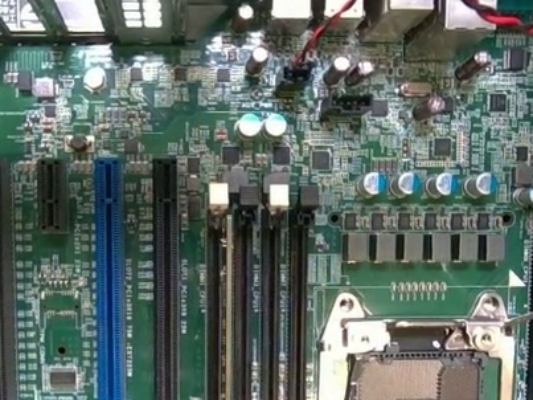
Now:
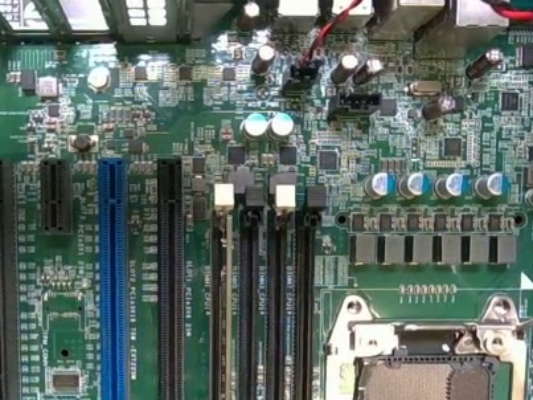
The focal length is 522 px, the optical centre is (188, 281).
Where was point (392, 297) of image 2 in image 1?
[383, 294]
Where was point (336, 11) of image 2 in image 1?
[328, 14]
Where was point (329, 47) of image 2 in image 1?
[322, 48]
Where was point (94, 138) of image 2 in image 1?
[90, 138]
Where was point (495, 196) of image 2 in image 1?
[484, 195]
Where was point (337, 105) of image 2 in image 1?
[330, 106]
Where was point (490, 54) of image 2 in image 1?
[478, 57]
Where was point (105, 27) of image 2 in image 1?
[101, 28]
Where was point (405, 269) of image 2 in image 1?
[396, 267]
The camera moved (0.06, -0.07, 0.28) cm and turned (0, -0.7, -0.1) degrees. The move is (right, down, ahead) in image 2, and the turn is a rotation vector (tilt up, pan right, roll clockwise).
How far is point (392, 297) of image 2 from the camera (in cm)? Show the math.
Match in image 1: (383, 294)
Lens distortion: small
Corrected for the turn = (383, 294) rotated by (0, 0.7, 0.1) degrees = (390, 294)
Parallax in y = 294 - 297 = -3 px, too small to triangulate
Depth ≈ 19.5 cm
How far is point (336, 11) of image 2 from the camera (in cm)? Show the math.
Match in image 1: (328, 14)
Lens distortion: small
Corrected for the turn = (328, 14) rotated by (0, 0.7, 0.1) degrees = (335, 13)
Parallax in y = 13 - 11 = 2 px, too small to triangulate
Depth ≈ 17.5 cm
